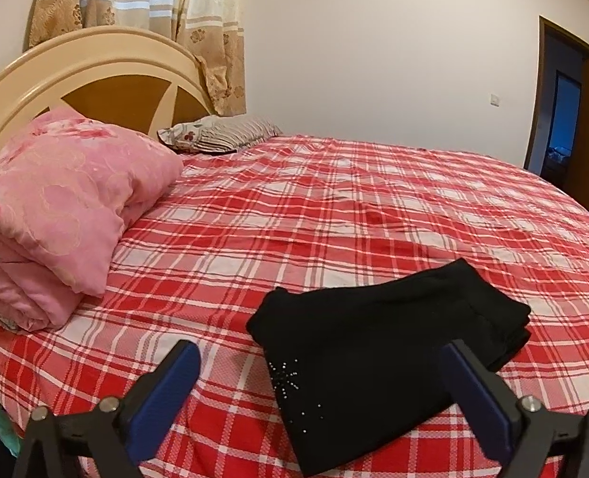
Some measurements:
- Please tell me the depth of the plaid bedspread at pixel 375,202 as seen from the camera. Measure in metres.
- Close to 0.629 m.
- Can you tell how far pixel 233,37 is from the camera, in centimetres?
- Roughly 137.3 cm from the viewpoint.
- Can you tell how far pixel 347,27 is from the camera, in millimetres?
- 1784 mm, roughly.
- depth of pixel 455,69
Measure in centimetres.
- The depth is 179.4 cm.
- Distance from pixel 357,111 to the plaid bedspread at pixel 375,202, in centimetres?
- My estimate is 174.9 cm.
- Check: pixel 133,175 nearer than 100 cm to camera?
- Yep
